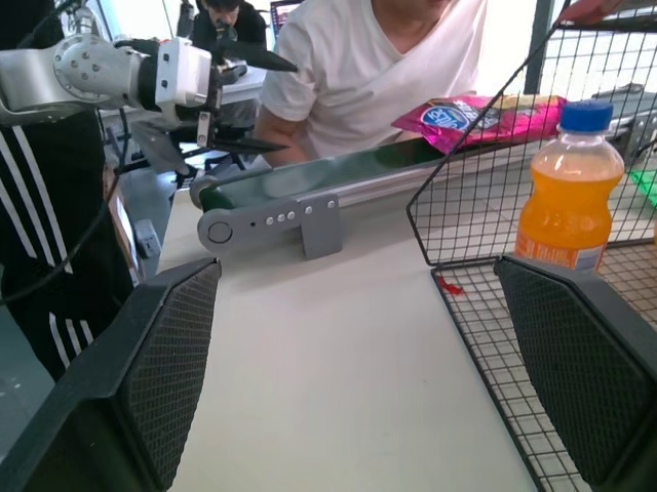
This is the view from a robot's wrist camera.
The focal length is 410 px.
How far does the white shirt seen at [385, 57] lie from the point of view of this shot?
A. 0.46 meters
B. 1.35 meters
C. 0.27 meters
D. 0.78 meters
D
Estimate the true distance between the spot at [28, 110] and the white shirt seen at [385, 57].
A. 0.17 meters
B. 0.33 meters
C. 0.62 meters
C
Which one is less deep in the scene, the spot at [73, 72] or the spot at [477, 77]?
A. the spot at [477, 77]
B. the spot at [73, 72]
B
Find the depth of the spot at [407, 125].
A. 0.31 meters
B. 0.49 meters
B
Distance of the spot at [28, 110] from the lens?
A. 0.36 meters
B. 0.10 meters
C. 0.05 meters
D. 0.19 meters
A
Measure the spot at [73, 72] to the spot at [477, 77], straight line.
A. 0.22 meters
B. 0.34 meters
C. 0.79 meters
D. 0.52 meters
C
